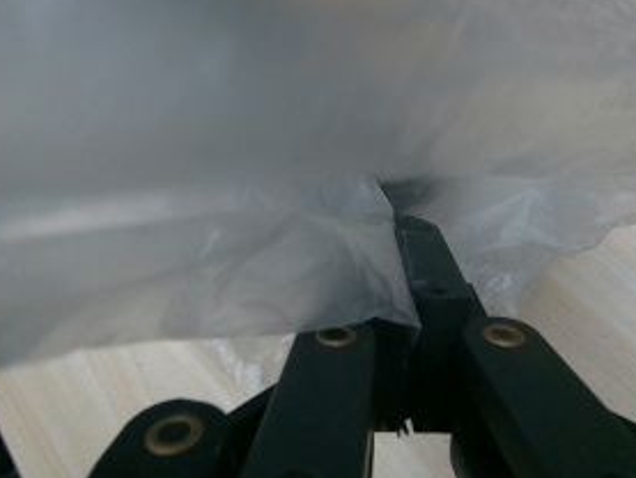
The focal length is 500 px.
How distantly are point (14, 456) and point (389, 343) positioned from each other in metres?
0.180

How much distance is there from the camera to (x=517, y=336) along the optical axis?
72 mm

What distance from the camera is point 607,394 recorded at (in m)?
0.148

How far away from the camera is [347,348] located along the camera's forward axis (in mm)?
72

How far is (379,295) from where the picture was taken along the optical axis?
0.085 m

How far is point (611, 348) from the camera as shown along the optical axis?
0.151 meters

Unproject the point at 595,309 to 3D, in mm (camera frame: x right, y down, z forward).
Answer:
(89, 23, 156)

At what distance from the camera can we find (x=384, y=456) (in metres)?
0.160

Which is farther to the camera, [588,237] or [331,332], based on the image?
[588,237]

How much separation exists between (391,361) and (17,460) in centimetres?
17.9

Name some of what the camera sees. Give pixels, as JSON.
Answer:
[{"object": "crumpled film", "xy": [237, 180]}]

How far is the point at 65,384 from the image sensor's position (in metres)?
0.197

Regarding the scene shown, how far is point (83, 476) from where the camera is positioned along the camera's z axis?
0.184 metres

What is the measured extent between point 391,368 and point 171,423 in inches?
1.37

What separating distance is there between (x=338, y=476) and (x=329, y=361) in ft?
0.069

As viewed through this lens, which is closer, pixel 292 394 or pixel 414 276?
pixel 292 394

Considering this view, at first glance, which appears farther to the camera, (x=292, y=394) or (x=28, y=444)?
(x=28, y=444)

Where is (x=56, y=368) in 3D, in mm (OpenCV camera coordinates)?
(-102, 50, 200)
